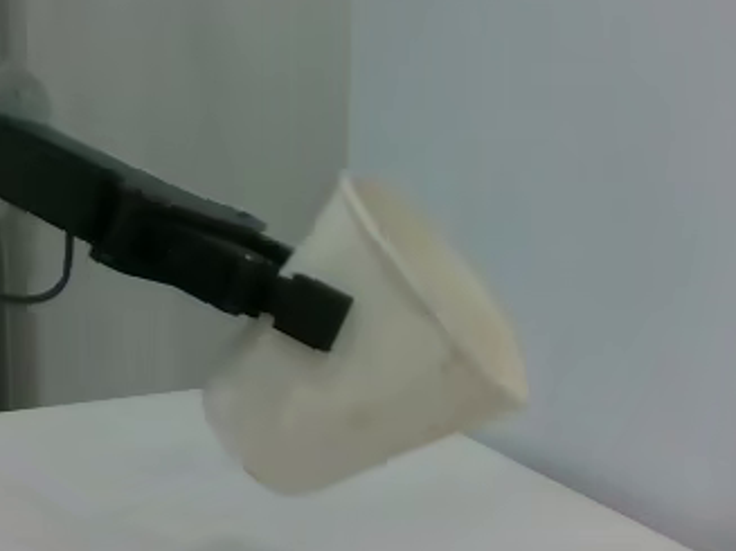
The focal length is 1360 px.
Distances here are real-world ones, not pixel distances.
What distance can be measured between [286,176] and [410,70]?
0.52 meters

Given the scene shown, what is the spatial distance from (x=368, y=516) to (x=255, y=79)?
2.577ft

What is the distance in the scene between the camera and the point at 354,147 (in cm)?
93.4

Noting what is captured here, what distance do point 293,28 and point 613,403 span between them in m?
0.71

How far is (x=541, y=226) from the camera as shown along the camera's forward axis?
79.0 cm

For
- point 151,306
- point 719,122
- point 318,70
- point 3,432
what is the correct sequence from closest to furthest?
point 719,122
point 3,432
point 318,70
point 151,306

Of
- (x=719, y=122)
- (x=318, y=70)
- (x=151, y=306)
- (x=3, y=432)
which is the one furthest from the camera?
(x=151, y=306)

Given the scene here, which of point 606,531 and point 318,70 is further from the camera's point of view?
point 318,70

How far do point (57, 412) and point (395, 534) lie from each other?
0.28 meters

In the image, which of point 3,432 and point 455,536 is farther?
point 3,432

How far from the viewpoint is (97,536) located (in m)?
0.67

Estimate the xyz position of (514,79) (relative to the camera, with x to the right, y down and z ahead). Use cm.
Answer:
(8.4, -11.3, 79.6)

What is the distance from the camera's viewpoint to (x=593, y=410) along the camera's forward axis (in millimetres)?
768

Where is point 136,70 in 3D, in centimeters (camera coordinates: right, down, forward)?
(-28.4, -25.2, 165.9)

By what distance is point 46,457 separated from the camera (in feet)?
2.55

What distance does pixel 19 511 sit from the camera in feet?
2.29

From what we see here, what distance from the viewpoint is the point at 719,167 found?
0.68m

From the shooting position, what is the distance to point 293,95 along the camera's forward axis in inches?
53.70

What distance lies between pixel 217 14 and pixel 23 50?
0.60m

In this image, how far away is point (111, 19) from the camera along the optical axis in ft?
5.58

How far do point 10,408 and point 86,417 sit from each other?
4.506 feet

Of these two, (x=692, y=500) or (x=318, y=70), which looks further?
(x=318, y=70)

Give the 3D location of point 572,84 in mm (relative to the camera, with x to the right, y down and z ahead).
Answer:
(111, -105, 758)
